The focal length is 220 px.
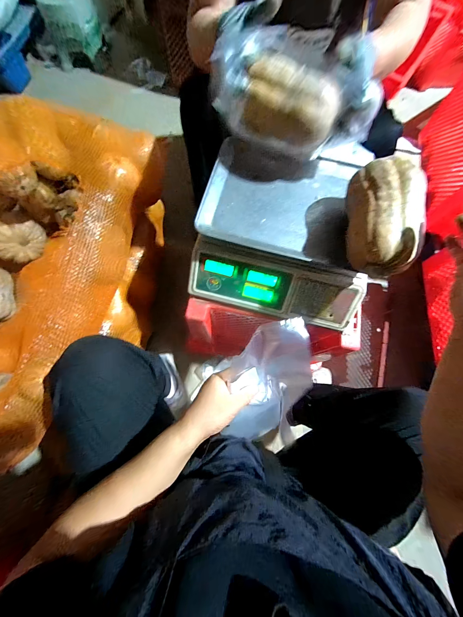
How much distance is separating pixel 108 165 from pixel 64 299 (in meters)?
0.30

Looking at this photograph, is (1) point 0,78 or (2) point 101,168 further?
(1) point 0,78

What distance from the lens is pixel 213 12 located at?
450mm

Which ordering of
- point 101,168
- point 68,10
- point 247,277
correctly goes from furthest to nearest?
1. point 68,10
2. point 101,168
3. point 247,277

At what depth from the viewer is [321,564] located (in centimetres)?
17.8

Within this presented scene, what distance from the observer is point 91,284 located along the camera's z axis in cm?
47.4

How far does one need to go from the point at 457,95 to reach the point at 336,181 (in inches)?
36.81

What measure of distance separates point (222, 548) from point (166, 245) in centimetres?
87.4

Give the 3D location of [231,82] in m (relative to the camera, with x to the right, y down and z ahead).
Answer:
(0.000, -0.335, 0.330)

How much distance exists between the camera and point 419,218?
0.30 metres

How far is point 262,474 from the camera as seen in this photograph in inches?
14.09

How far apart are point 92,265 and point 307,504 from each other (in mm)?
541

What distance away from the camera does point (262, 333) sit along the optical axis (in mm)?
313

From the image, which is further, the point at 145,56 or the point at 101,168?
the point at 145,56

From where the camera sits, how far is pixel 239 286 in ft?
1.44

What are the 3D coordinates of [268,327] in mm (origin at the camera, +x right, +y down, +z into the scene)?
(51, 27, 311)

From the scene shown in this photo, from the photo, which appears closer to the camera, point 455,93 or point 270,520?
point 270,520

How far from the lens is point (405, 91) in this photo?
132.7 centimetres

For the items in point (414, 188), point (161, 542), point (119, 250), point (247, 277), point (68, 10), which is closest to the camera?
point (161, 542)

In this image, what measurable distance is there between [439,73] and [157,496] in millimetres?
2277

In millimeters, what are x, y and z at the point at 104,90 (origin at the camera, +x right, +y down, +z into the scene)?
(-750, -1291, 1314)

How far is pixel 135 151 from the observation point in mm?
543

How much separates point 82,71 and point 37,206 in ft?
4.29
